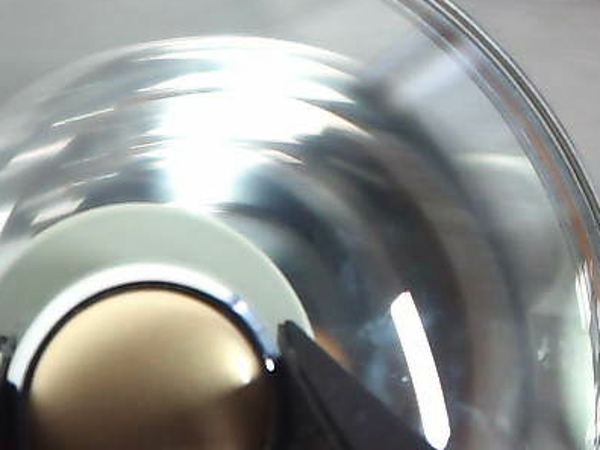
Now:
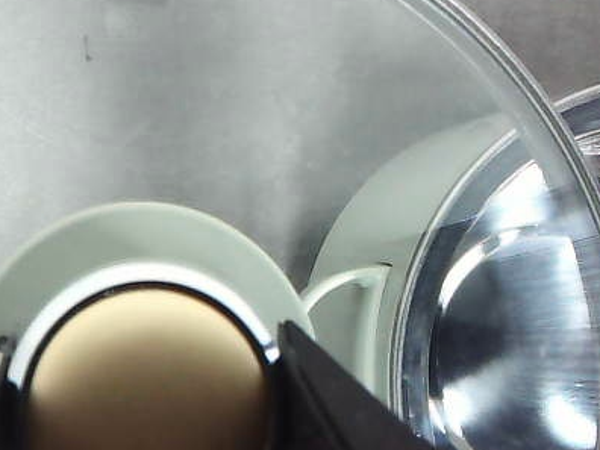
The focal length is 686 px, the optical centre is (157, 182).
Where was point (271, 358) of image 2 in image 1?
on the gripper
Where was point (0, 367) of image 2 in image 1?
on the gripper
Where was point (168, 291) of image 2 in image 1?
moved
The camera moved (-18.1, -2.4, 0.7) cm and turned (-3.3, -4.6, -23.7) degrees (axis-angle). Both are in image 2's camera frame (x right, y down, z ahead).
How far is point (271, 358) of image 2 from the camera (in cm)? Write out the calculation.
Same point in image 1: it moves with the camera, so can't triangulate
Estimated depth ≈ 10.9 cm
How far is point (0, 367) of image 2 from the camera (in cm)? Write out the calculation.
Same point in image 1: it moves with the camera, so can't triangulate
Estimated depth ≈ 10.7 cm
